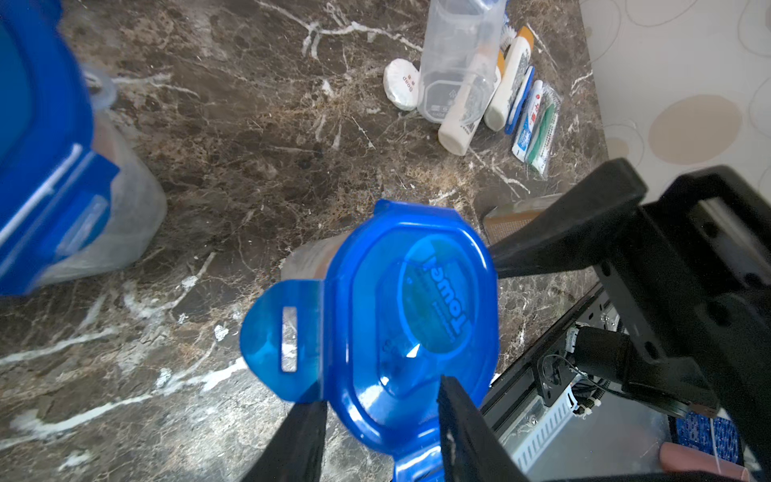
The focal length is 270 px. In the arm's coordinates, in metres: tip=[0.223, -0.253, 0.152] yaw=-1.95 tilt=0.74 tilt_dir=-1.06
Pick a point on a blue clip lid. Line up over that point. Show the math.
Blue clip lid: pixel (397, 322)
Going straight down, the gripper lands at: (382, 393)
Offset right in the picture ≈ 0.003 m
Offset up in the picture ≈ 0.024 m
Picture right, in the arm's axes = (cos(yaw), sin(yaw)) = (cos(-1.95), sin(-1.95)) = (-0.370, -0.929)
Picture up, in the arm's axes = (-sin(yaw), cos(yaw)) = (0.929, -0.370)
Move = offset right × picture right + offset up × picture up = 0.003 × (-0.370, -0.929) + 0.024 × (0.929, -0.370) = (0.021, -0.012) m
Target = tip + move = (0.223, -0.253) + (0.021, -0.012) = (0.244, -0.265) m
Length of the move = √(0.021² + (-0.012)²) = 0.024 m
Lined up before moving (within 0.02 m)? 0.024 ≥ 0.02, so no
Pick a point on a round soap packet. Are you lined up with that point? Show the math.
Round soap packet: pixel (400, 76)
Going straight down, the gripper lands at: (382, 393)
Offset right in the picture ≈ 0.092 m
Offset up in the picture ≈ 0.217 m
Picture right, in the arm's axes = (cos(yaw), sin(yaw)) = (cos(-1.95), sin(-1.95)) = (-0.370, -0.929)
Picture up, in the arm's axes = (-sin(yaw), cos(yaw)) = (0.929, -0.370)
Move = offset right × picture right + offset up × picture up = 0.092 × (-0.370, -0.929) + 0.217 × (0.929, -0.370) = (0.168, -0.166) m
Target = tip + move = (0.223, -0.253) + (0.168, -0.166) = (0.391, -0.419) m
Length of the move = √(0.168² + (-0.166)²) = 0.236 m
Lined up (within 0.02 m)? 0.236 ≥ 0.02, so no
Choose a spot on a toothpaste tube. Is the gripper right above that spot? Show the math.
Toothpaste tube: pixel (523, 136)
Going straight down, the gripper lands at: (382, 393)
Offset right in the picture ≈ 0.292 m
Offset up in the picture ≈ 0.205 m
Picture right, in the arm's axes = (cos(yaw), sin(yaw)) = (cos(-1.95), sin(-1.95)) = (-0.370, -0.929)
Picture up, in the arm's axes = (-sin(yaw), cos(yaw)) = (0.929, -0.370)
Move = offset right × picture right + offset up × picture up = 0.292 × (-0.370, -0.929) + 0.205 × (0.929, -0.370) = (0.082, -0.347) m
Target = tip + move = (0.223, -0.253) + (0.082, -0.347) = (0.305, -0.600) m
Length of the move = √(0.082² + (-0.347)²) = 0.357 m
Lined up (within 0.02 m)? 0.357 ≥ 0.02, so no
